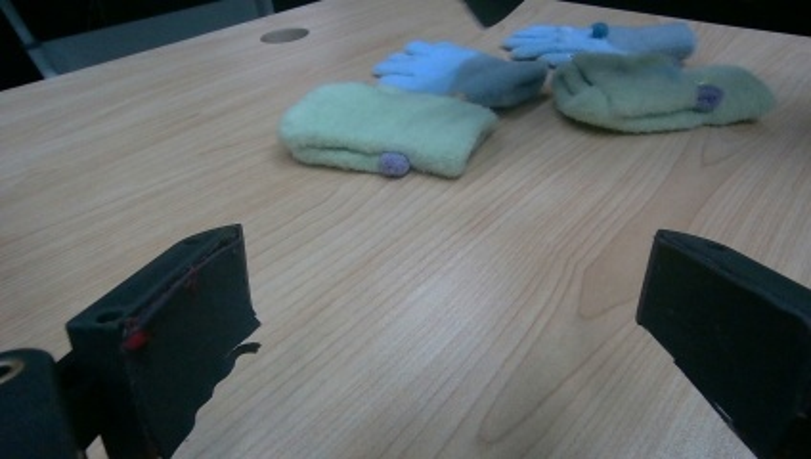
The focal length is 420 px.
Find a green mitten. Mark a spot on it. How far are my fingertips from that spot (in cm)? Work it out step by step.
Where the fingertips would meet: pixel (440, 257), depth ≈ 11.4 cm
Green mitten: pixel (364, 129), depth ≈ 22.4 cm
Forward = object depth - fingertip depth = 22.4 - 11.4 = 11.0 cm
Right of the fingertips ≈ -3.2 cm
Down from the fingertips ≈ -6.2 cm
Straight-line distance = √(forward² + right² + down²) = √(11.0² + (-3.2)² + (-6.2)²) = 13.0 cm
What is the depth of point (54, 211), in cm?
21.8
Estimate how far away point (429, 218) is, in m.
0.194
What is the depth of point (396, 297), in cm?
16.0
